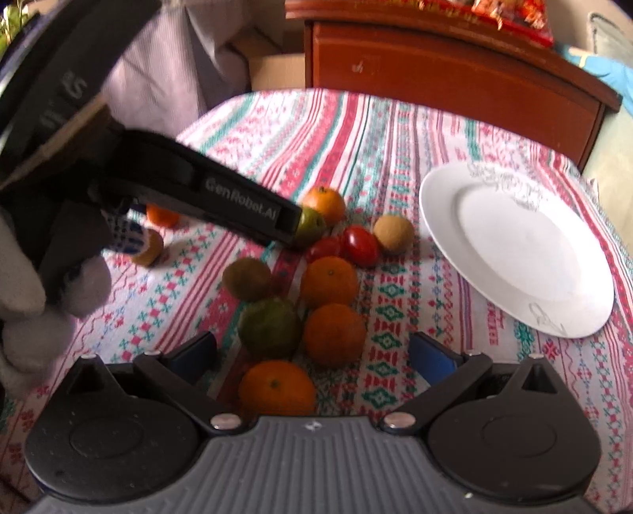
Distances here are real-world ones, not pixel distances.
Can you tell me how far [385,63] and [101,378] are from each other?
42.6 centimetres

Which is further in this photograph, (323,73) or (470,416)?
(323,73)

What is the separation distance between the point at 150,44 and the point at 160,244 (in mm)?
472

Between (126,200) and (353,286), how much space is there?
4.84 inches

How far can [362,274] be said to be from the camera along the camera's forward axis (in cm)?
19.4

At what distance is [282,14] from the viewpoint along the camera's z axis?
1.923 ft

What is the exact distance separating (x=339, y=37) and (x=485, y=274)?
347mm

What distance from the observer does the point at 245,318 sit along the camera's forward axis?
14.8 centimetres

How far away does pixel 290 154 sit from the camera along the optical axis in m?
0.298

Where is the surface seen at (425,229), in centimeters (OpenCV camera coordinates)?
(8.9, -3.0, 22.2)

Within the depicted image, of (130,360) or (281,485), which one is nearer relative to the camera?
(281,485)

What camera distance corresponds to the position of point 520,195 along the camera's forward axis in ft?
0.831

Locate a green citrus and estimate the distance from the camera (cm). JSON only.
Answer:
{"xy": [270, 327], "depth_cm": 14.2}

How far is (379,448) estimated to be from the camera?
4.8 cm

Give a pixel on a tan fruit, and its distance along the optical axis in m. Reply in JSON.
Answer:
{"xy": [394, 233], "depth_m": 0.192}

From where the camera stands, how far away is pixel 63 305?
0.079 m

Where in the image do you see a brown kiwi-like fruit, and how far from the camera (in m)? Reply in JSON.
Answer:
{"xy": [246, 278], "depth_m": 0.168}

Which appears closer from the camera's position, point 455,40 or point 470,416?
point 470,416

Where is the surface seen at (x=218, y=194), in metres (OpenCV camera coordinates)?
(-0.036, -0.027, 0.105)

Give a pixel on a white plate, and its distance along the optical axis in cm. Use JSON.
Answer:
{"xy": [514, 249], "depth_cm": 20.4}

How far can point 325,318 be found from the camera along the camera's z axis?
14.2cm
